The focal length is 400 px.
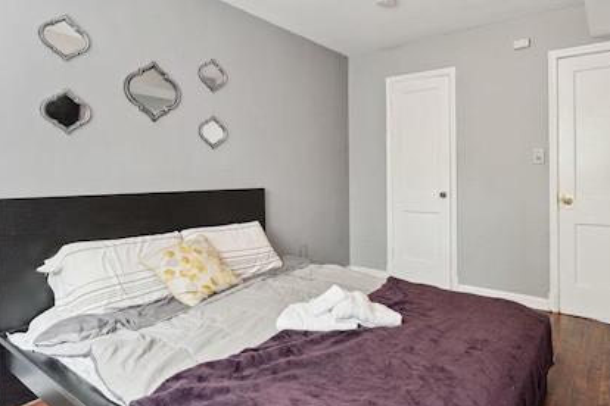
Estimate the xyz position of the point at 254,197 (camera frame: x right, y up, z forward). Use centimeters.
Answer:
(-40, 5, 336)

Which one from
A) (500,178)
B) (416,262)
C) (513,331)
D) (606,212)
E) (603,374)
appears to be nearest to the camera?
(513,331)

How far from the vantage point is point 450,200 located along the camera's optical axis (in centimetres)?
365

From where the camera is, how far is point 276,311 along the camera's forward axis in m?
2.08

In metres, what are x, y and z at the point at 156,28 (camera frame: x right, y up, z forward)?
(-0.97, 1.17, 2.72)

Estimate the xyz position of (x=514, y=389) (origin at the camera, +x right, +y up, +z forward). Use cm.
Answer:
(74, -65, 135)

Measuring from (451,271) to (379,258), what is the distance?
32.1 inches

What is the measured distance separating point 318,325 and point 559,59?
2.85 m

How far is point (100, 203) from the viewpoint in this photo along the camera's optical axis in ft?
8.16

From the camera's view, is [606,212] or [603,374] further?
[606,212]

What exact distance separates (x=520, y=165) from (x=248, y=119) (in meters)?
2.35

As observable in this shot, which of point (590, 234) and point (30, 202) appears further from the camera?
point (590, 234)

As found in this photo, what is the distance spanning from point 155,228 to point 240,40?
5.38ft

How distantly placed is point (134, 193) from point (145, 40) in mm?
1001

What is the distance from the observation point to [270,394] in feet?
4.21

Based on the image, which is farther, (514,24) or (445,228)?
(445,228)

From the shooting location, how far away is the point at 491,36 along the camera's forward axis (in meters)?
3.27

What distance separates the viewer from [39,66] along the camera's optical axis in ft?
7.43

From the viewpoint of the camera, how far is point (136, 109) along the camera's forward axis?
2.66 meters

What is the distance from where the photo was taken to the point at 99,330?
6.40 feet

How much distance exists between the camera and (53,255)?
233cm

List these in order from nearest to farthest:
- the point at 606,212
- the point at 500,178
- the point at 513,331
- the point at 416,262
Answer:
1. the point at 513,331
2. the point at 606,212
3. the point at 500,178
4. the point at 416,262

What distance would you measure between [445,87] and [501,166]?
0.92 m
